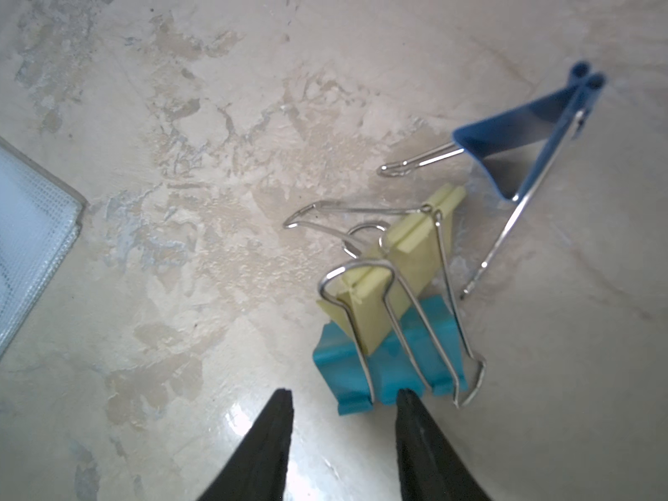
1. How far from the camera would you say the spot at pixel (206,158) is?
16.0 centimetres
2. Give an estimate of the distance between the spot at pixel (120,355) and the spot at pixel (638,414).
22.6 centimetres
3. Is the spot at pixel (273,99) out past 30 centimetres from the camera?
nope
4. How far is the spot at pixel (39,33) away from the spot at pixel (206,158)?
19.3 centimetres
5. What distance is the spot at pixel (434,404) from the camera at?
11.2 centimetres
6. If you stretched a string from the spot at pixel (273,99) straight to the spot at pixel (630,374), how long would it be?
19.3 centimetres
